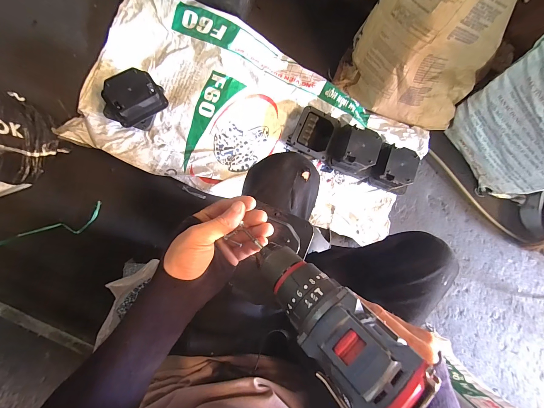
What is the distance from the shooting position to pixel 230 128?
32.09 inches

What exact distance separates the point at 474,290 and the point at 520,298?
0.189 metres

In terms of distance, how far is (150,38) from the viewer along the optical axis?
0.807 metres

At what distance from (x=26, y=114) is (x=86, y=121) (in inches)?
5.01

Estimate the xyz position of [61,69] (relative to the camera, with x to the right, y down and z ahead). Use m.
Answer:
(-0.645, -0.412, 0.790)

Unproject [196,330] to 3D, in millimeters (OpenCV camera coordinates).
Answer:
(-115, 193, 393)

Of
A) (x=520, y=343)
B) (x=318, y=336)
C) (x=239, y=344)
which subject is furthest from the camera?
(x=520, y=343)

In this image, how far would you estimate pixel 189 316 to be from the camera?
0.891ft

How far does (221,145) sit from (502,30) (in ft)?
2.734

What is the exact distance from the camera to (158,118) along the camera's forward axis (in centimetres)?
81.6

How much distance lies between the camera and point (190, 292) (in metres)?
0.262

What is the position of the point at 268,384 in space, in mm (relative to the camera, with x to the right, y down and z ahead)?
(-5, 264, 375)

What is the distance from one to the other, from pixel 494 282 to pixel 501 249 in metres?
0.129

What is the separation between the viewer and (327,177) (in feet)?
2.831

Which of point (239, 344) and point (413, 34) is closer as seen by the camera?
point (239, 344)

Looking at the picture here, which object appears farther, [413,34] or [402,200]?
[402,200]

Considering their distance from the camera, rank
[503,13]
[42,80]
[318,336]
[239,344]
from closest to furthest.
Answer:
[318,336], [239,344], [503,13], [42,80]

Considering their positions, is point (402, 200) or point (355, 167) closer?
point (355, 167)

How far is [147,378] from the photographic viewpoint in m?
0.271

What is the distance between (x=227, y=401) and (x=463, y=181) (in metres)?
1.073

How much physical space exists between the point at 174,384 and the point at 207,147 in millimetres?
623

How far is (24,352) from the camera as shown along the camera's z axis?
0.741m

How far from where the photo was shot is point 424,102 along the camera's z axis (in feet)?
2.723
